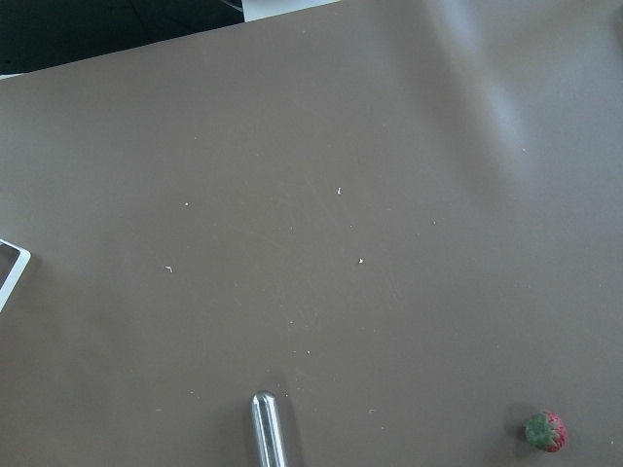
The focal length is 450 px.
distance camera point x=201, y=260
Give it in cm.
I'd say 42.2 cm.
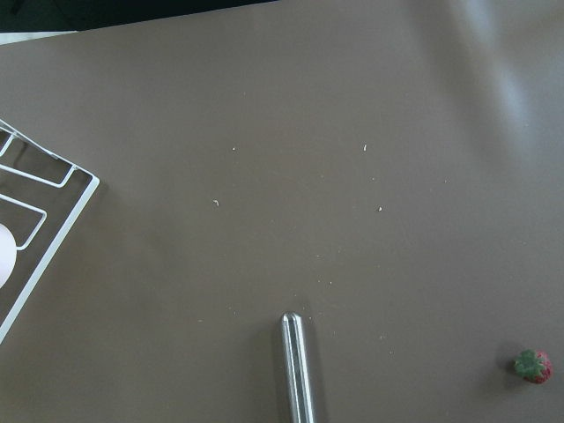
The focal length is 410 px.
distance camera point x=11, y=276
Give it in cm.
I'd say 41.8 cm.
